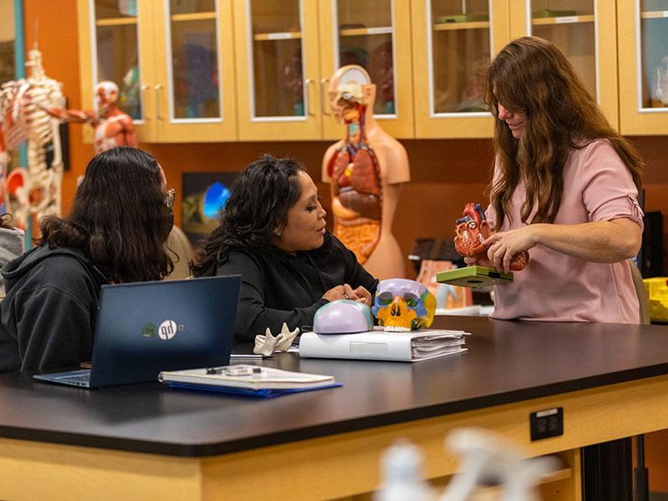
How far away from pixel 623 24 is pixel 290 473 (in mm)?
3395

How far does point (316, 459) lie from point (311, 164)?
480cm

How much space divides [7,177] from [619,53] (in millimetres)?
3457

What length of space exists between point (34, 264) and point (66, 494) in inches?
41.9

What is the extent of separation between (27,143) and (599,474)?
5087 mm

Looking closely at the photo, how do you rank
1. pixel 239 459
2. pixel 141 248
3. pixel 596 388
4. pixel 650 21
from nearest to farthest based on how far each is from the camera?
pixel 239 459 < pixel 596 388 < pixel 141 248 < pixel 650 21

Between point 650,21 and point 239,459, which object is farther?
point 650,21

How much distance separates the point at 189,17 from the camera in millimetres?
7436

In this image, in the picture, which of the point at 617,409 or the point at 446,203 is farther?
the point at 446,203

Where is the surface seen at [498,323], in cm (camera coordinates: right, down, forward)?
(39, 17, 445)

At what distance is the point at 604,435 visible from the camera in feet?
11.4

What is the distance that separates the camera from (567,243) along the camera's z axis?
4.16 meters

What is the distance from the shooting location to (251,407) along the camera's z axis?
121 inches

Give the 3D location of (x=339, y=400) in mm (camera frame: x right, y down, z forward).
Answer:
(9, 249, 3115)

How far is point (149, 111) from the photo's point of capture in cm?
762

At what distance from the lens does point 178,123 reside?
753 cm

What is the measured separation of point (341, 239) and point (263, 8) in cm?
103

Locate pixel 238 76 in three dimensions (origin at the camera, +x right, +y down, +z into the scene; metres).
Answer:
(-0.37, -0.67, 7.26)

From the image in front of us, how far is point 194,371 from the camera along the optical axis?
3.35 metres

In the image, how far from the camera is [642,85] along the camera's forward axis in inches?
232

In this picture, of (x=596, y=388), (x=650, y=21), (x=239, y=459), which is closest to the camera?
(x=239, y=459)

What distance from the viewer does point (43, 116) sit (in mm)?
8156

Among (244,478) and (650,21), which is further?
(650,21)
